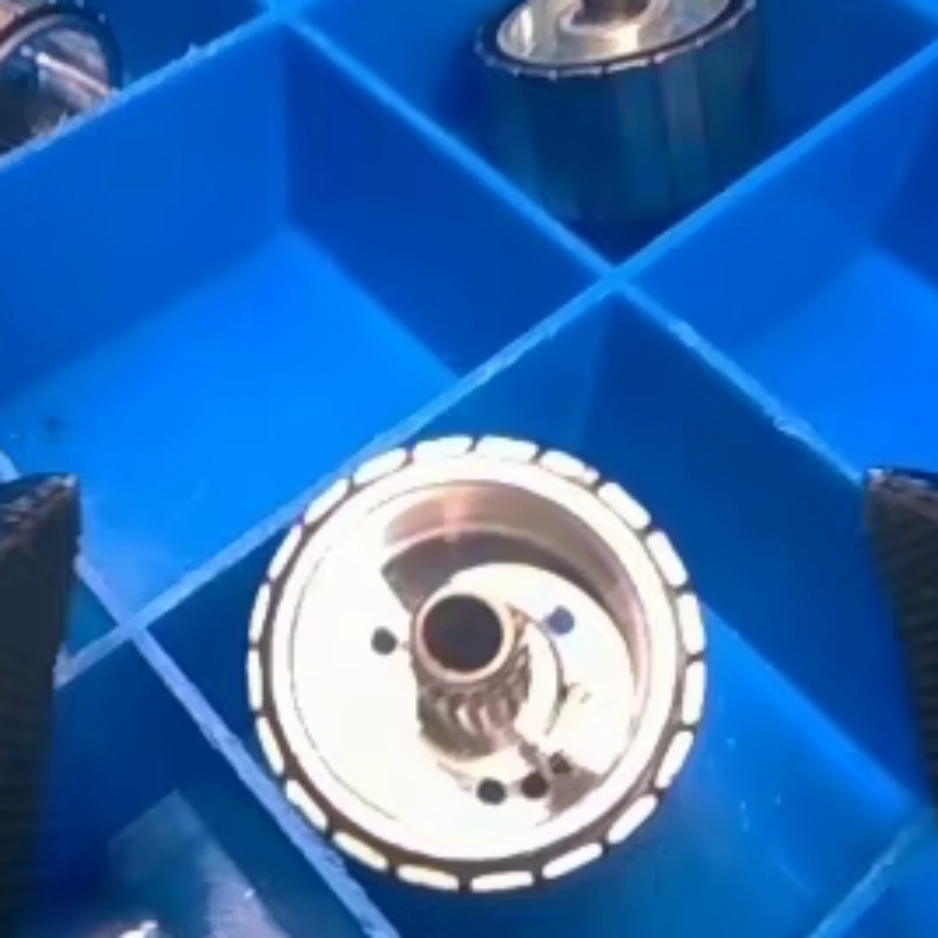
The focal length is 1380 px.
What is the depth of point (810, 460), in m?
0.130
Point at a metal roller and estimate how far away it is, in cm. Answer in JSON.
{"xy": [477, 638], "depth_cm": 12.4}
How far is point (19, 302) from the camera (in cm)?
16.1
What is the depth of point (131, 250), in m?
0.169
